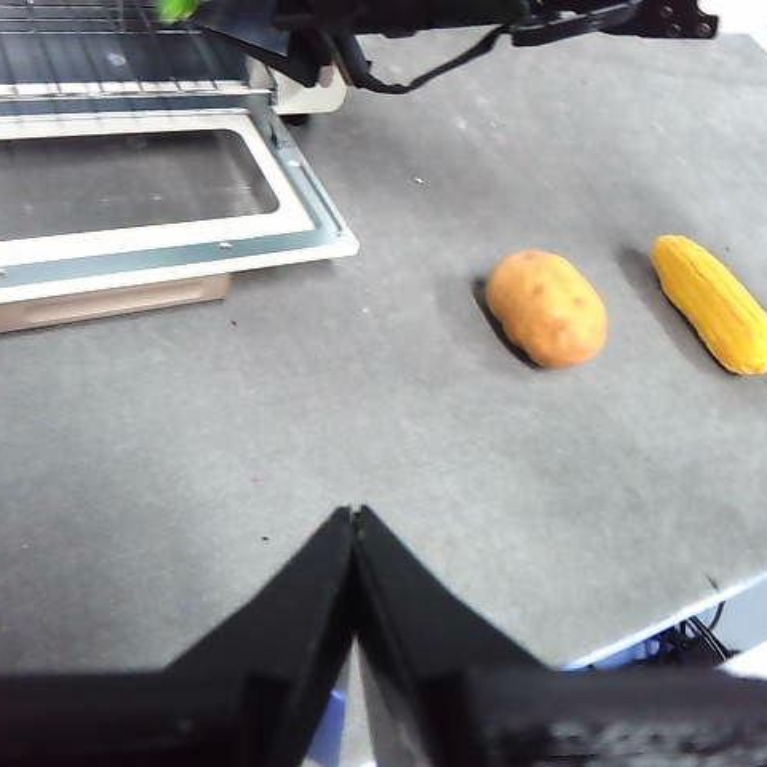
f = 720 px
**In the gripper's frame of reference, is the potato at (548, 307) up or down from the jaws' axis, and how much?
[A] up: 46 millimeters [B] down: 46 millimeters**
[B] down: 46 millimeters

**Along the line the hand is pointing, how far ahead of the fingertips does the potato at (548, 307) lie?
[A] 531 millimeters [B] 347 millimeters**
[B] 347 millimeters

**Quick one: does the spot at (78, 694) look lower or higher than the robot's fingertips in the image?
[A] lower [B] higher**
[A] lower

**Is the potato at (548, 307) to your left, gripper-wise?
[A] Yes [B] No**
[B] No

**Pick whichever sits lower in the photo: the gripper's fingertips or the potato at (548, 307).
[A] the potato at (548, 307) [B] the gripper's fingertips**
[B] the gripper's fingertips

